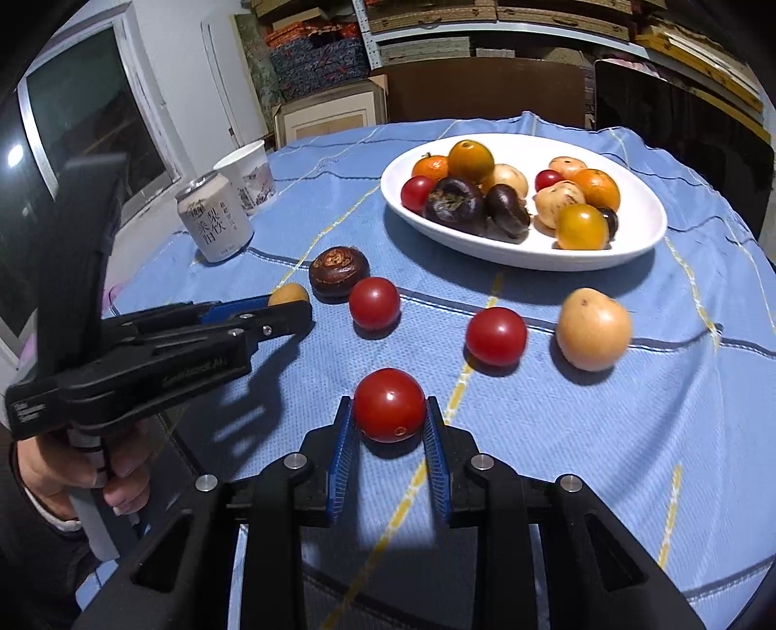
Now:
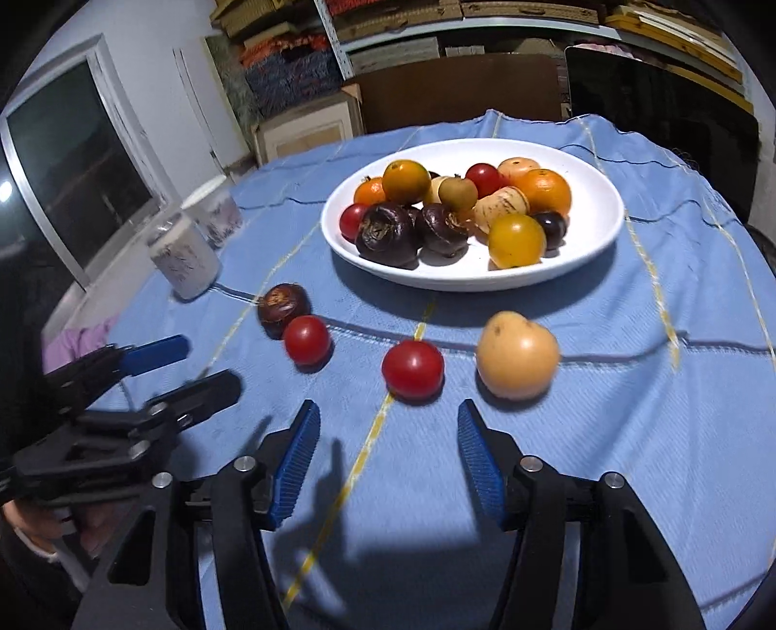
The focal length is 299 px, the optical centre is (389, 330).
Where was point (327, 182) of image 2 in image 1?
[366, 161]
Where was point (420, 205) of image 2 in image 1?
[481, 186]
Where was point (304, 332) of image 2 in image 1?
[374, 294]
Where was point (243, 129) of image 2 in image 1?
[264, 109]
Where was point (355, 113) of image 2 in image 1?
[381, 103]
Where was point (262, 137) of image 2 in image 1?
[282, 119]
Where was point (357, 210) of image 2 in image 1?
[420, 182]
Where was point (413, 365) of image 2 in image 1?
[500, 331]
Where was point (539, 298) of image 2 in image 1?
[597, 285]
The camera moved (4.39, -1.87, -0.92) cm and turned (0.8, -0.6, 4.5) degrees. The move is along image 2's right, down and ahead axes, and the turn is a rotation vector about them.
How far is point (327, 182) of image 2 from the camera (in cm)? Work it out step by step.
In image 1: (366, 161)
Lens distortion: too large to triangulate
Depth ≈ 39.6 cm
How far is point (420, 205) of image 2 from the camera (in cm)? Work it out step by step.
In image 1: (481, 186)
Lens distortion: too large to triangulate
Depth ≈ 23.4 cm
